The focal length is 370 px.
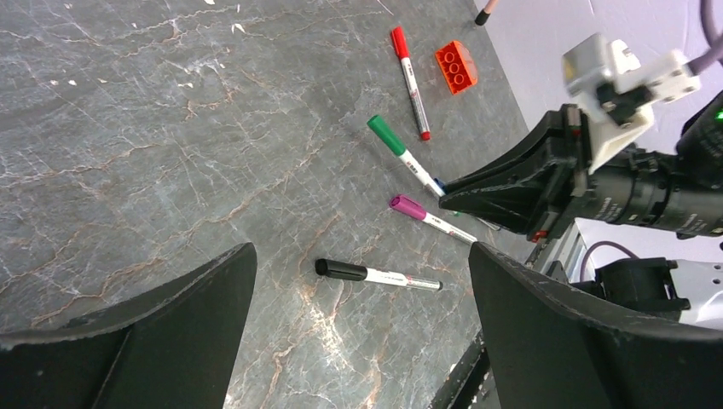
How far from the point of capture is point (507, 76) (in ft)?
2.413

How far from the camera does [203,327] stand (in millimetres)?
100

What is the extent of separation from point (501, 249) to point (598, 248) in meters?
0.413

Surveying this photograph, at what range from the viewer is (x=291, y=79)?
29.4 cm

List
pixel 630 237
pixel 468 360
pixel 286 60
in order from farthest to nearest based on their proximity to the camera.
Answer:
1. pixel 630 237
2. pixel 468 360
3. pixel 286 60

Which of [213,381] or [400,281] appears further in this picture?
[400,281]

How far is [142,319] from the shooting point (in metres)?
0.076

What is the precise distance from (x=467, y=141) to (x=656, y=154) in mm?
246

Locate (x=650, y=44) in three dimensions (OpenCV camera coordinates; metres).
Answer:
(0.464, -0.266, 0.601)

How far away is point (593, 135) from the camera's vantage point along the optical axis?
0.247 m

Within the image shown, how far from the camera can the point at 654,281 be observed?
0.423 meters

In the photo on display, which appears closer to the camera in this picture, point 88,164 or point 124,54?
point 88,164

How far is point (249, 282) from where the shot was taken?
0.141m

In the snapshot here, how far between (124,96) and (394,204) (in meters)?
0.215

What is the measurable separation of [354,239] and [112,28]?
20.4 centimetres

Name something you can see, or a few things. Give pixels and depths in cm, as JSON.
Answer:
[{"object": "black-capped marker", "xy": [375, 274], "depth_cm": 28.6}]

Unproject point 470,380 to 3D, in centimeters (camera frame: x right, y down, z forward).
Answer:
(9.8, 16.7, 35.1)

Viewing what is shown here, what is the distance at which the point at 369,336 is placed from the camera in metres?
0.276
